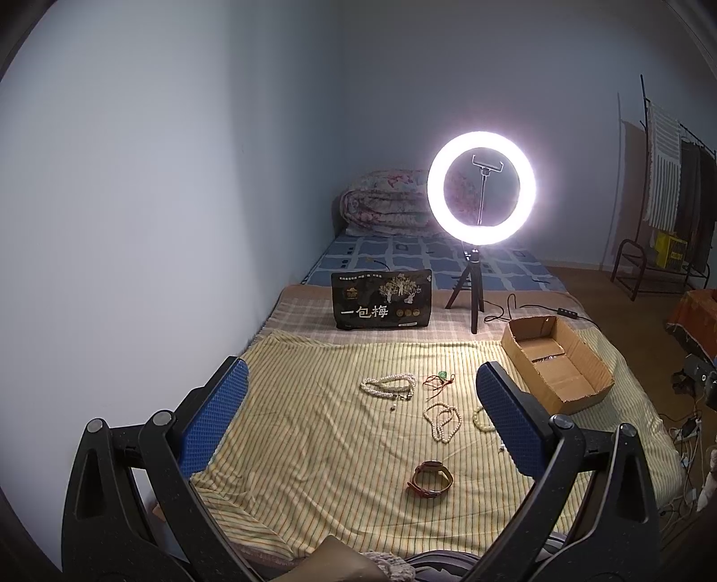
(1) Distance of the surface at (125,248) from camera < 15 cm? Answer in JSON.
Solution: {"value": false}
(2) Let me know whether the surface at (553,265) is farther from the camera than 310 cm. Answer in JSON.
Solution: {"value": false}
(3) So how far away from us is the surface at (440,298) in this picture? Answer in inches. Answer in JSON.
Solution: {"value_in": 31.3}
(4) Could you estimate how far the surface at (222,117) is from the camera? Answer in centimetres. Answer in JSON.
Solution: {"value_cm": 45.1}
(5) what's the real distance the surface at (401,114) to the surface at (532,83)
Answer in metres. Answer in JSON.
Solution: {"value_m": 1.022}
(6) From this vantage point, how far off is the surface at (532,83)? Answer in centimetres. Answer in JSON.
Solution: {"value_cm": 125.8}
